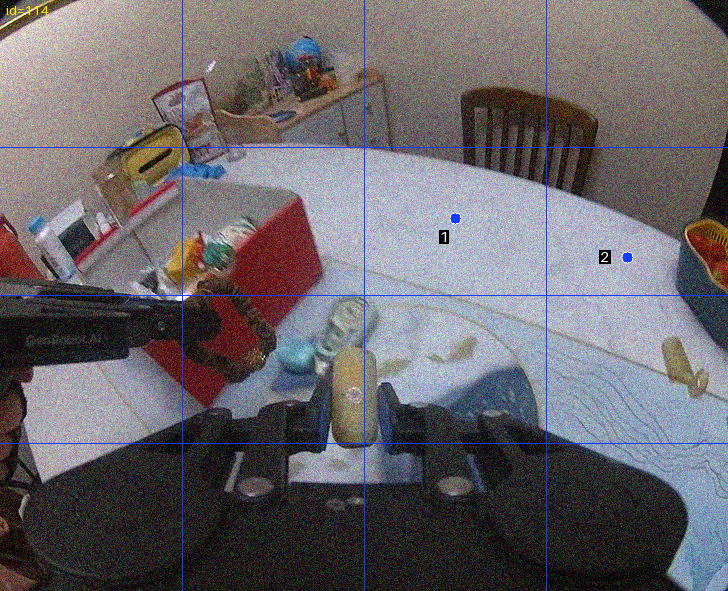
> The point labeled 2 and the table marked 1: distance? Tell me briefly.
About 25.1 centimeters apart.
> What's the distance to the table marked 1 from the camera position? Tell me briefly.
Maybe 43.4 centimeters.
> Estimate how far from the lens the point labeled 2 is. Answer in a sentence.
It's roughly 34.4 centimeters from the lens.
